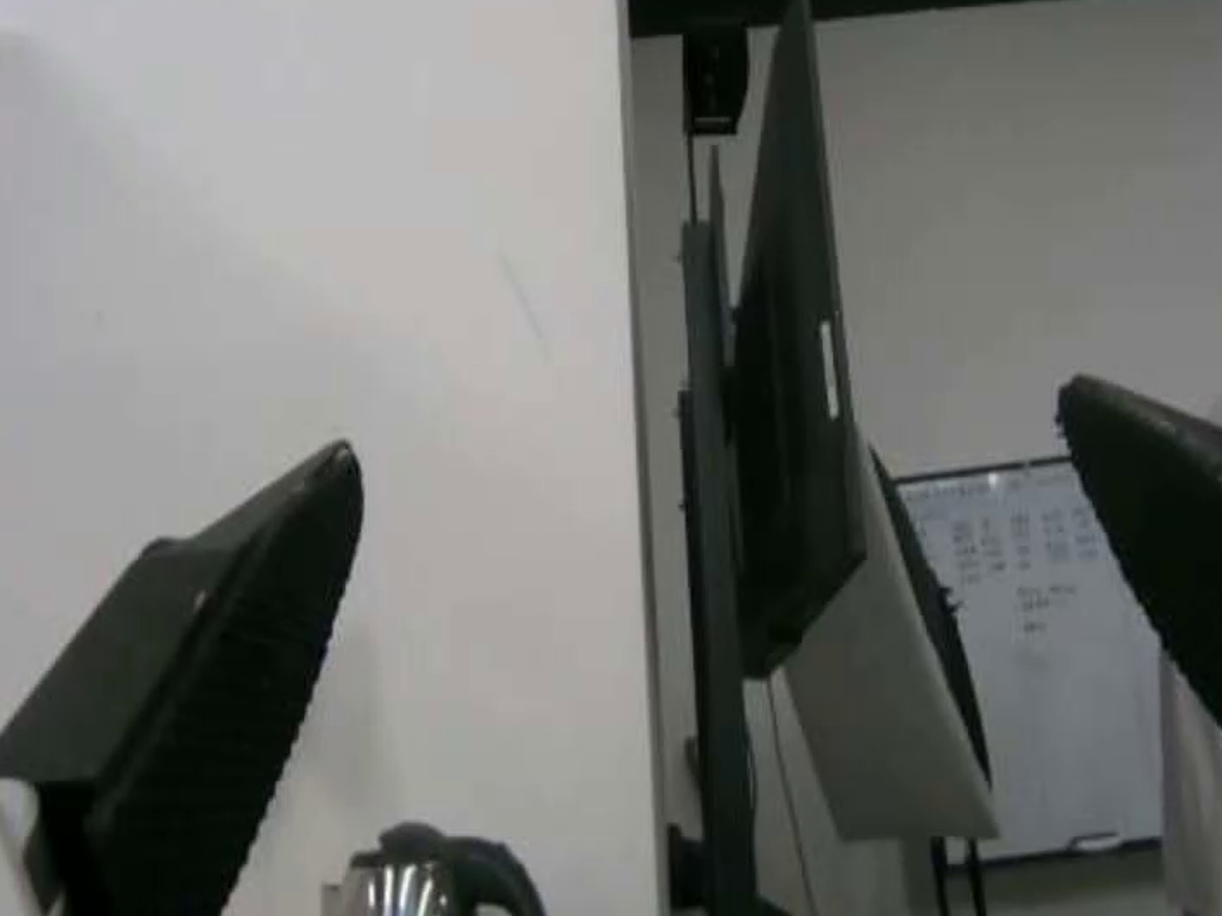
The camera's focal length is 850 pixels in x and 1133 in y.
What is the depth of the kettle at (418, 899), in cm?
73.4
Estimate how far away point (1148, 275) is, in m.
3.178
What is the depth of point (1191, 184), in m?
3.288
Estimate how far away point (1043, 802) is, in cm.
249.9
